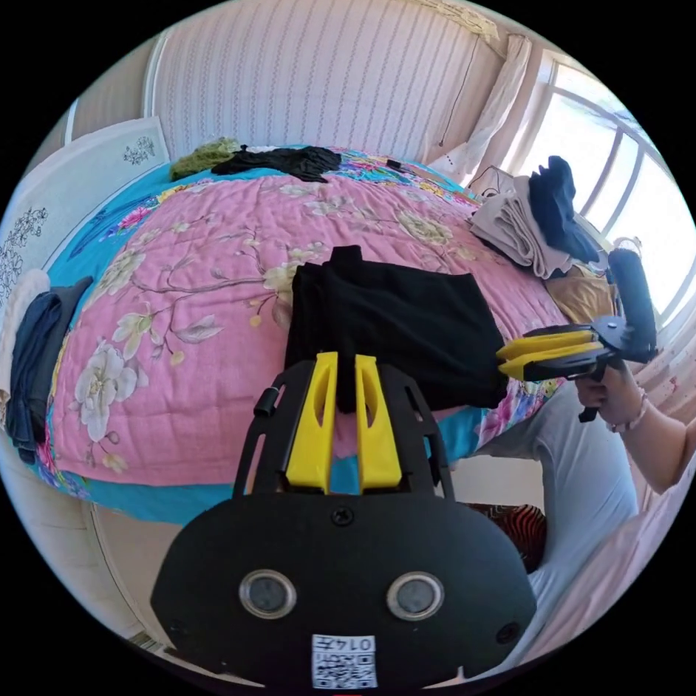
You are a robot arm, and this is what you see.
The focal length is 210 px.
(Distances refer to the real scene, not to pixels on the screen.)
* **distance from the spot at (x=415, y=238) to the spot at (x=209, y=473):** 69.4 cm.
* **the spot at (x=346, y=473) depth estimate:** 23.6 cm.
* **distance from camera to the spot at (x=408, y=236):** 54.4 cm.
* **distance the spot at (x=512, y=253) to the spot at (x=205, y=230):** 96.4 cm.
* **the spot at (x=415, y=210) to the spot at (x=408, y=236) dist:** 24.2 cm.
